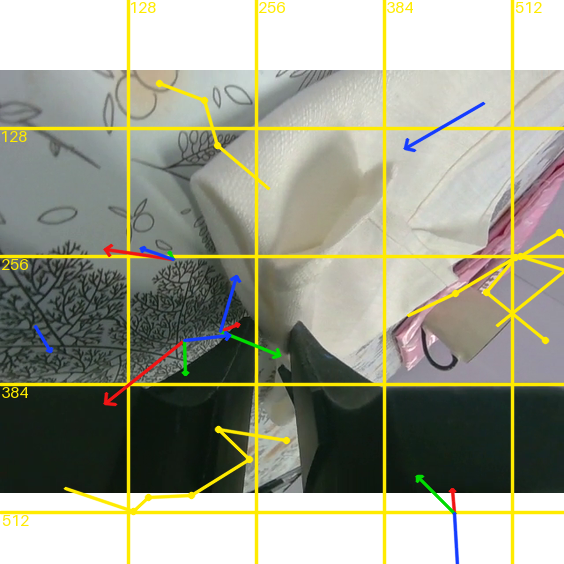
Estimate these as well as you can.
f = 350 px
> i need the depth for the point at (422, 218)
around 20.9 centimeters
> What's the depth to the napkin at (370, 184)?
around 14.2 centimeters
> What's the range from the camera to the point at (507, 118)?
around 20.1 centimeters
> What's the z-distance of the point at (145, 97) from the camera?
around 7.0 centimeters
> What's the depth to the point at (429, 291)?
around 27.5 centimeters
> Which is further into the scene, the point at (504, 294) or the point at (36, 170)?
the point at (504, 294)
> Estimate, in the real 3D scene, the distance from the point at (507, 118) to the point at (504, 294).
around 82.4 centimeters
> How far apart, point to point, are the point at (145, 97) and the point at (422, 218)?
around 18.1 centimeters
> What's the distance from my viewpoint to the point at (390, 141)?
around 13.6 centimeters
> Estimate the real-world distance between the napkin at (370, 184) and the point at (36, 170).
around 11.6 centimeters
